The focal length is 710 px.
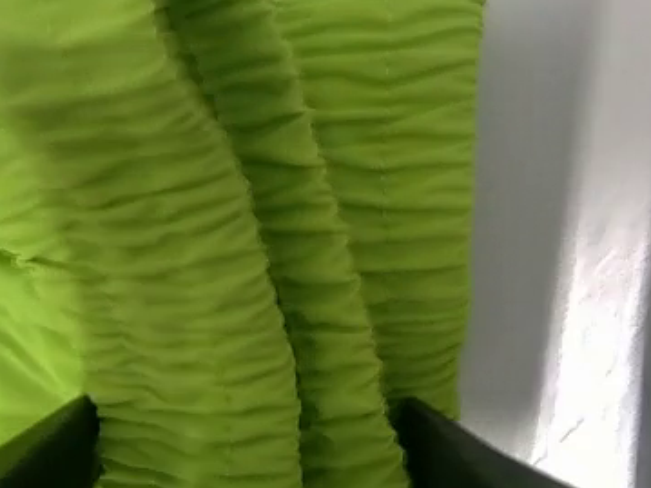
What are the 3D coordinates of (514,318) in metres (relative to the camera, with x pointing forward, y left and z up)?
(0.133, -0.034, -0.014)

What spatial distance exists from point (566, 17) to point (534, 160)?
23mm

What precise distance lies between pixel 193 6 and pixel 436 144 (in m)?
0.049

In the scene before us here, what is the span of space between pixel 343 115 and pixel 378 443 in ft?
0.196

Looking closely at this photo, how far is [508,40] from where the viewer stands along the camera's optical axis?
0.124 metres

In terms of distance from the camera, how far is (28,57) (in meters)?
0.114

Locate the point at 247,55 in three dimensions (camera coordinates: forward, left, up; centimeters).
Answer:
(12.4, 1.4, 3.2)

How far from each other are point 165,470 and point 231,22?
8.0 centimetres

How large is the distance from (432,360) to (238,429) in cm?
4.0

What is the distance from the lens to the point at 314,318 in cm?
12.9

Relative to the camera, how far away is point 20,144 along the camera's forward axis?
0.123m

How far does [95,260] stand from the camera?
12.4cm

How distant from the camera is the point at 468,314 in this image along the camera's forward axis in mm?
138

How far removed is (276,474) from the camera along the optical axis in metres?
0.119

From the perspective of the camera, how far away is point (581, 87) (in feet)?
0.401

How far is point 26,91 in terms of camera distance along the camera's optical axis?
0.117 metres

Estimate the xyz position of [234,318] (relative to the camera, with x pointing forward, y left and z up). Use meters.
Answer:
(0.121, 0.016, -0.013)

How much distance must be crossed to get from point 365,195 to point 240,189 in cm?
2.5
